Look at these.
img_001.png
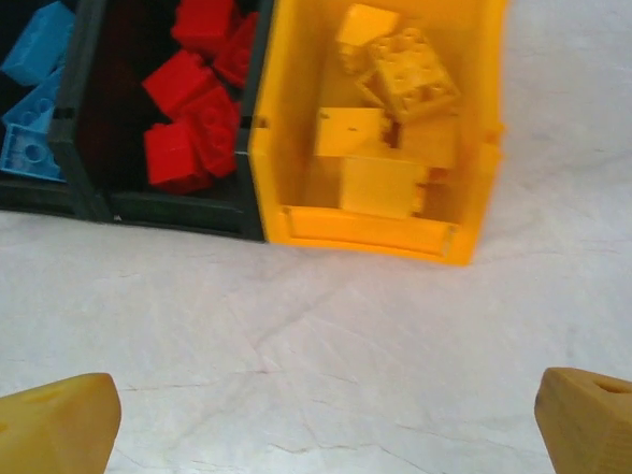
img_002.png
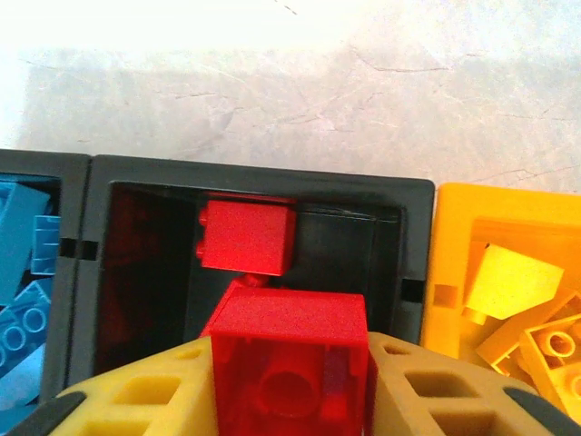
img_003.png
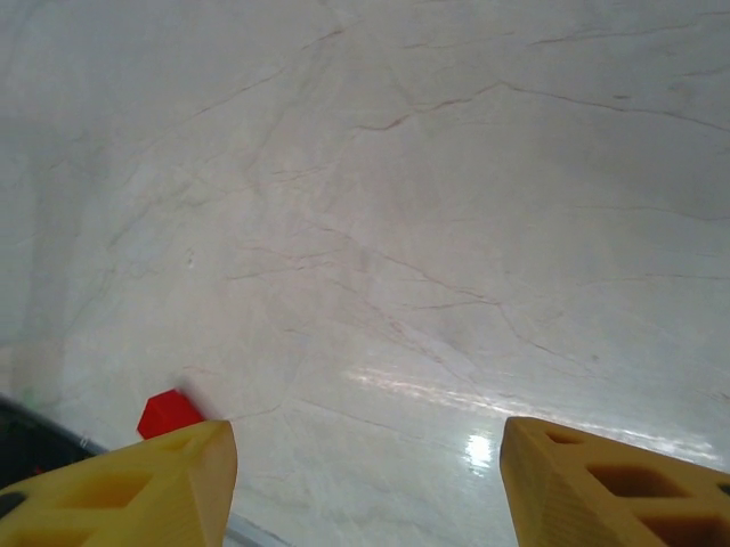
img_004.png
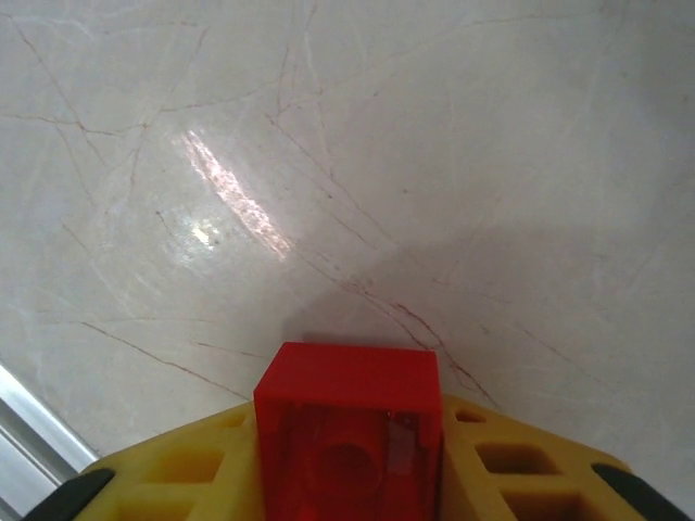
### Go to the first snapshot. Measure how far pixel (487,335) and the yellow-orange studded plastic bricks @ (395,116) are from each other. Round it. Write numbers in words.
Fourteen centimetres.

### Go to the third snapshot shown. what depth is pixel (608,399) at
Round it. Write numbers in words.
Sixteen centimetres.

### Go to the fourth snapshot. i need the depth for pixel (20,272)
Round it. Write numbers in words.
Ten centimetres.

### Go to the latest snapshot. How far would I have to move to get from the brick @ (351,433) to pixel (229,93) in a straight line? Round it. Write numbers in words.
Seven centimetres.

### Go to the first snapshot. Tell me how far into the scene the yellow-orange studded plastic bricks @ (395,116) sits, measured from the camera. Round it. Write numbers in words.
Twenty-five centimetres.

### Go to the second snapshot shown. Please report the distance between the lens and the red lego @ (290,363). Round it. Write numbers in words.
Seven centimetres.

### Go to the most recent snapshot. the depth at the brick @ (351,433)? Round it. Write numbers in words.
Seven centimetres.

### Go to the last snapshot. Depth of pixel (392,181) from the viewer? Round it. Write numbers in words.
Eight centimetres.

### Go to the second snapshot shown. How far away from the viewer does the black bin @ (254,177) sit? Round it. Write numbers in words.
Twelve centimetres.

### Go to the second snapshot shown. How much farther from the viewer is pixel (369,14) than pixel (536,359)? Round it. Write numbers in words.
Five centimetres.

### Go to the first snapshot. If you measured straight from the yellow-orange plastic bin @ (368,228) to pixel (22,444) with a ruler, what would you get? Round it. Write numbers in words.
Nineteen centimetres.

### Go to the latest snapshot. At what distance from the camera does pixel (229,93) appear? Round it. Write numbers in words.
Eight centimetres.

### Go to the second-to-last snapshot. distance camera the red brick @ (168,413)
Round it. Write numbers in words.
Twenty-eight centimetres.

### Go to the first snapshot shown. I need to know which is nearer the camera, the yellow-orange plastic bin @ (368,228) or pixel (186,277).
The yellow-orange plastic bin @ (368,228).

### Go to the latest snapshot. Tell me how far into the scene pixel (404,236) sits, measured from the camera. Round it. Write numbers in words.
Eight centimetres.

